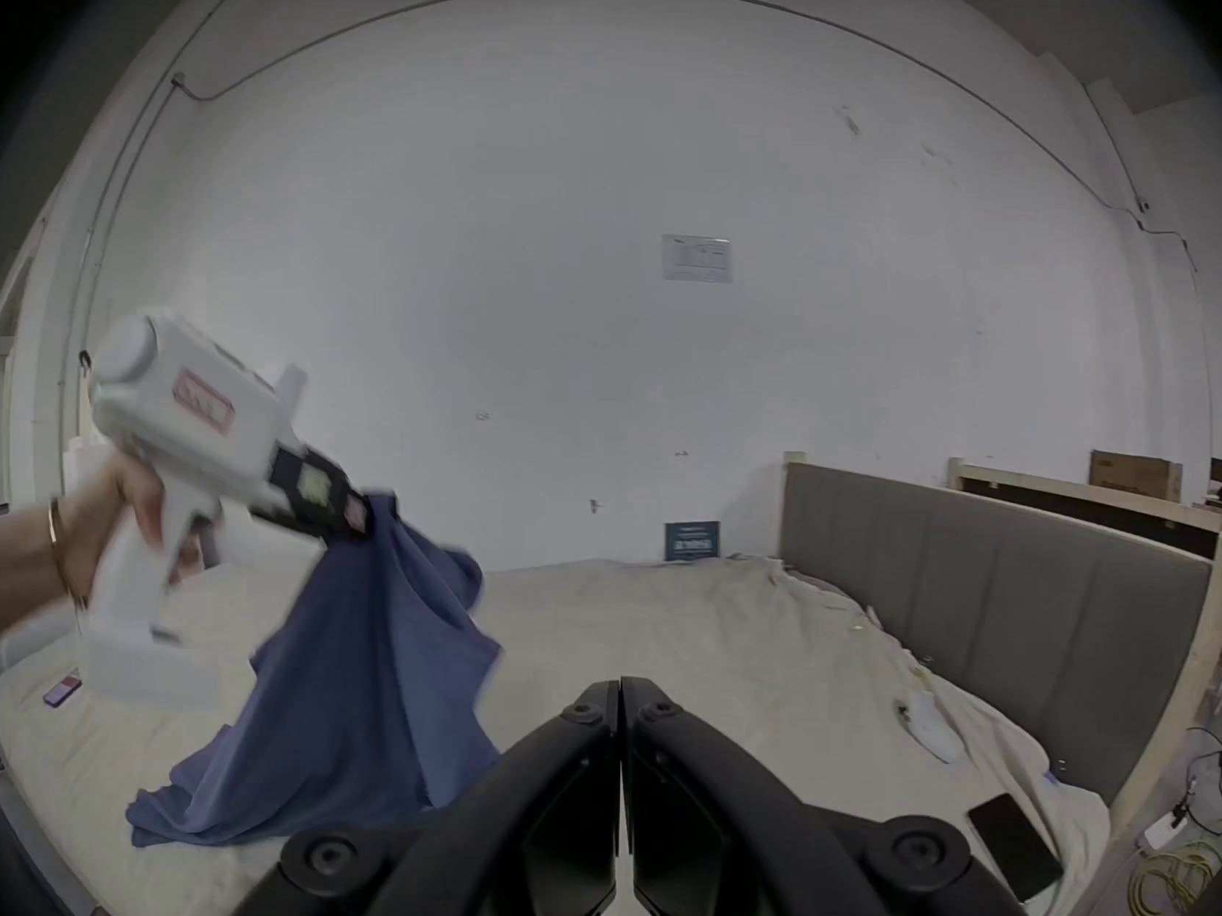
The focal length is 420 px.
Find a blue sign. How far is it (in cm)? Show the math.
Pixel: (688, 539)
Endpoints: (665, 542), (719, 540)
Apparent span = √((719 − 665)² + (542 − 540)²) = 54 px
True span ≈ 17.3 cm
Depth = focal length × true span / apparent span = 420 × 17.3 / 54 = 134.6 cm
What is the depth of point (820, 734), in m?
0.457
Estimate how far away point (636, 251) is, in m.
1.138
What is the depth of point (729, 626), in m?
0.779
